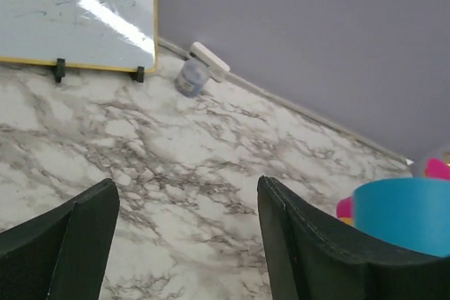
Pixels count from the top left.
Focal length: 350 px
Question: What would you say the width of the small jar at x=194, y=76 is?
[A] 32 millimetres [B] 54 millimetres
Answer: B

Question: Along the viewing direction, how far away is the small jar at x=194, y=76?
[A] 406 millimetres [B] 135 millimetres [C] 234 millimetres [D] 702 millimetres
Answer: D

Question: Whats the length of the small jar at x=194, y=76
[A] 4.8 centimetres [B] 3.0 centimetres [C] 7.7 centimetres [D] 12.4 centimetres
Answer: C

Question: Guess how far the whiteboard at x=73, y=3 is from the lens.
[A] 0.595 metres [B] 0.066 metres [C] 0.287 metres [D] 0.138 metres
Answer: A

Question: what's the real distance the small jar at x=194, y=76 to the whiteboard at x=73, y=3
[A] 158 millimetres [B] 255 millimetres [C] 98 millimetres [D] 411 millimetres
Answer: B

